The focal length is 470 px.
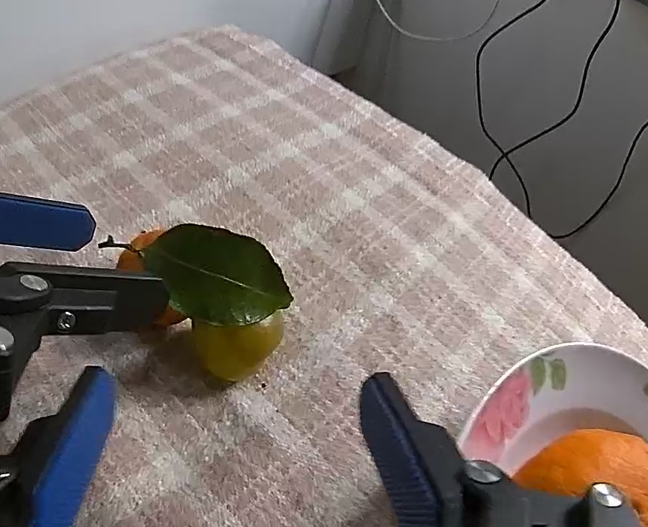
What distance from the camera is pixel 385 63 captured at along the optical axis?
0.59 metres

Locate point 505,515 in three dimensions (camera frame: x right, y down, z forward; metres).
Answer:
(0.034, 0.043, 0.069)

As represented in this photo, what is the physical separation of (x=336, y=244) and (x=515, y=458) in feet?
0.42

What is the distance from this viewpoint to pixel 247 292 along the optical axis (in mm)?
154

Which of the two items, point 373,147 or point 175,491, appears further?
point 373,147

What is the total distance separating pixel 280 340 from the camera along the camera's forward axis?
16.9 centimetres

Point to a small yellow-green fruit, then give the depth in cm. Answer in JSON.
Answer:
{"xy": [237, 345], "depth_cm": 15.7}

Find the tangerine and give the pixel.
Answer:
(133,260)

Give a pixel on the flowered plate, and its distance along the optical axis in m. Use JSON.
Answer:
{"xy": [568, 377], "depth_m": 0.174}

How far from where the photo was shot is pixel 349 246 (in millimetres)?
226

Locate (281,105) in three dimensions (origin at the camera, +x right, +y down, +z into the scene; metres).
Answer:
(-0.025, -0.102, 0.288)

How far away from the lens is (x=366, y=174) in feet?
0.87

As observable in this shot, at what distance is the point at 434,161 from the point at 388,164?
0.110 feet

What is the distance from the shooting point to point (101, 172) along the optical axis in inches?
8.64

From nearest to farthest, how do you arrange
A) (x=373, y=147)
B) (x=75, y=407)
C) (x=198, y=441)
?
(x=75, y=407)
(x=198, y=441)
(x=373, y=147)

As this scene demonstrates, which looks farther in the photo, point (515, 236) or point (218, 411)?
point (515, 236)

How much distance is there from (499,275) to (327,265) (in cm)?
9.7

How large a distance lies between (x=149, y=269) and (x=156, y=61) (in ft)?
0.72

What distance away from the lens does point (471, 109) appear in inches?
20.72

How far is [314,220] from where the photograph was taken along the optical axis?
23.1 cm
